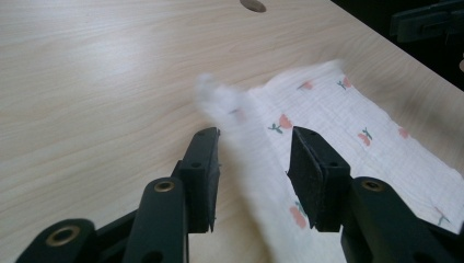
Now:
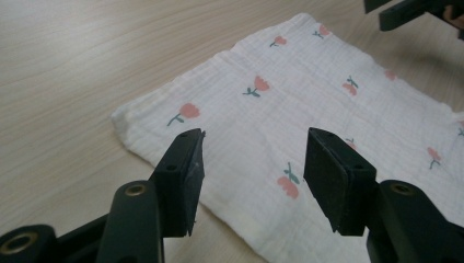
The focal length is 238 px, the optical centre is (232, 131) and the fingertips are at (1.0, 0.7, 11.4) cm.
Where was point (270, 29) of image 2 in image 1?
[301, 72]
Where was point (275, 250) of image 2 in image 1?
out of view
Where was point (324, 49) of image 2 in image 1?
[345, 100]
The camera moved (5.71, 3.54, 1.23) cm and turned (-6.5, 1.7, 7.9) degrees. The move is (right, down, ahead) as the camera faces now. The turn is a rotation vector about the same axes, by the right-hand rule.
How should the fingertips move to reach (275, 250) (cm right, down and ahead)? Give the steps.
Same point in image 1: out of view, so can't triangulate
Depth ≈ 15.3 cm
Right of the camera = (x − centre x) × depth / focal length = (275 − 232) × 15.3 / 238 = 2.8 cm
Down from the camera = (y − centre y) × depth / focal length = (250 − 131) × 15.3 / 238 = 7.7 cm
From the fingertips = (right, down, depth) − fingertips = (2.8, 7.7, 15.3) − (1.0, 0.7, 11.4) = (1.8, 7.0, 3.9) cm
Between the fingers? no
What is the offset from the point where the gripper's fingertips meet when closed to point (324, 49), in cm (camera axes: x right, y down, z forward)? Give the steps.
Same point in image 1: (345, 100)
Lens distortion: small
Corrected for the turn = (345, 100) rotated by (6.5, -1.7, -7.9) degrees = (332, 58)
Disparity in y = 58 − 49 = 9 px, too small to triangulate
Depth ≈ 28.8 cm
Right of the camera = (x − centre x) × depth / focal length = (324 − 232) × 28.8 / 238 = 11.1 cm
Down from the camera = (y − centre y) × depth / focal length = (49 − 131) × 28.8 / 238 = -9.9 cm
From the fingertips = (right, down, depth) − fingertips = (11.1, -9.9, 28.8) − (1.0, 0.7, 11.4) = (10.1, -10.6, 17.4) cm
Between the fingers? no
